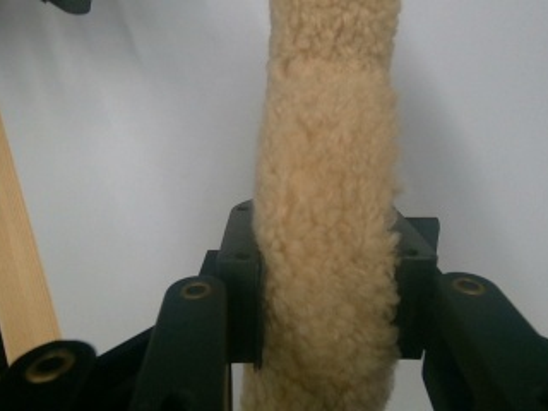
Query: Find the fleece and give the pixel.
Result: (327, 197)
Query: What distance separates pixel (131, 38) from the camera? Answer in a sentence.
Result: It's roughly 10.8 inches from the lens.
